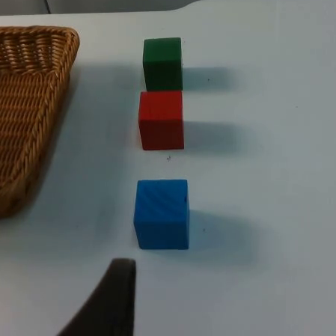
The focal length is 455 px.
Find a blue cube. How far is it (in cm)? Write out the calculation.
Pixel: (162, 213)
Opposite edges: (161, 179), (161, 249)
Size in the image = 249 - 179 = 70 px
Actual size ~ 7.0 cm
Depth = focal length * actual size / size in the image = 455 * 7.0 / 70 = 45.5 cm
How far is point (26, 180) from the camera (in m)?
0.490
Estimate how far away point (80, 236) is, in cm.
47.3
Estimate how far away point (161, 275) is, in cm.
43.5
